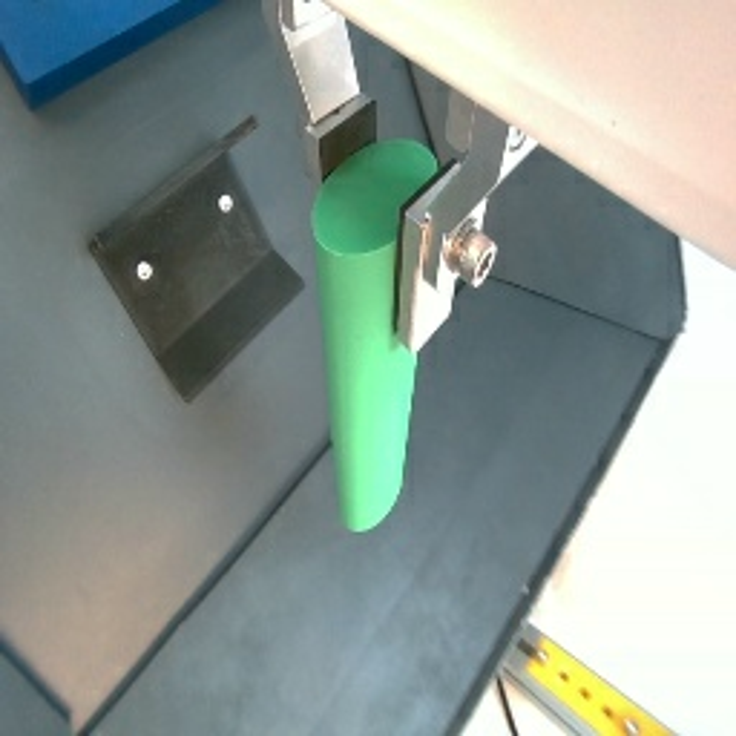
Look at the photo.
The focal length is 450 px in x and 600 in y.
<question>quick check: pixel (311, 452) or pixel (691, 314) closer to cam? Reply in plain English.</question>
<answer>Comparing pixel (311, 452) with pixel (691, 314), the nearer to the camera is pixel (311, 452).</answer>
<question>what depth is pixel (79, 283) at
Use centimetres. A rough figure will do. Reply in plain English.</question>
<answer>The z-distance from the camera to pixel (79, 283) is 32 cm.</answer>
<question>is pixel (70, 240) more distant from the lens than pixel (286, 679)
Yes or no?</question>
<answer>No.</answer>
<question>Is it more than 21 cm from the camera to pixel (173, 257)? Yes or no?</question>
<answer>Yes.</answer>
<question>Quick one: depth of pixel (136, 593)? Use centimetres. A rough figure will do. Reply in plain English.</question>
<answer>From where the picture was taken, pixel (136, 593) is about 36 cm away.</answer>
